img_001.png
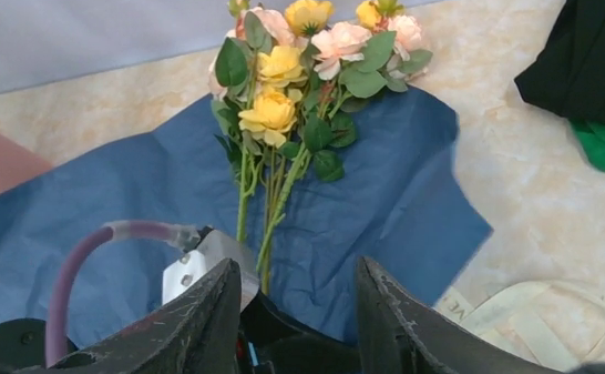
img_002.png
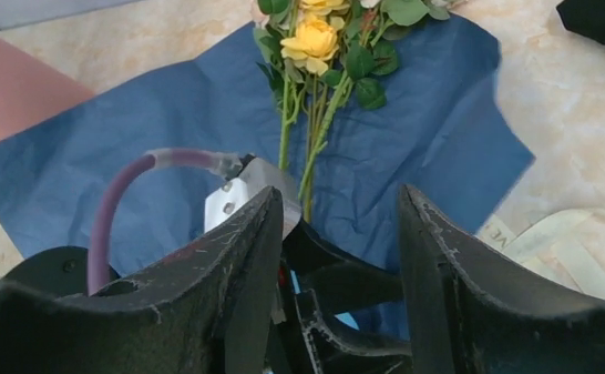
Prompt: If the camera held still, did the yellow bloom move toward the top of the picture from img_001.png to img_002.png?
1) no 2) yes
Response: 2)

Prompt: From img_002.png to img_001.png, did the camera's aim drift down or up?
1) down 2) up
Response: 2)

